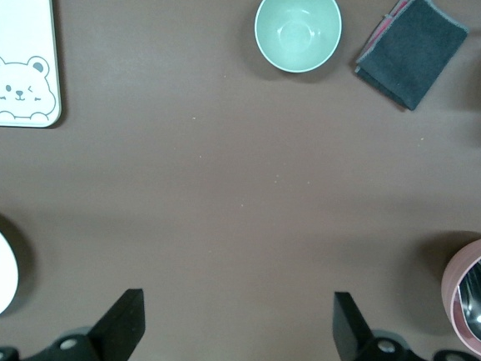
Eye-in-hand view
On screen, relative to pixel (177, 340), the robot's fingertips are higher.
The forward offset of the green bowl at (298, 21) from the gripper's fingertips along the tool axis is 353 millimetres.
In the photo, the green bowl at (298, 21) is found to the right of the gripper.
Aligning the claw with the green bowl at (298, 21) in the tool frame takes 68 millimetres right and 263 millimetres up.
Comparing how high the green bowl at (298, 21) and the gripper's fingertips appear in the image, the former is higher.
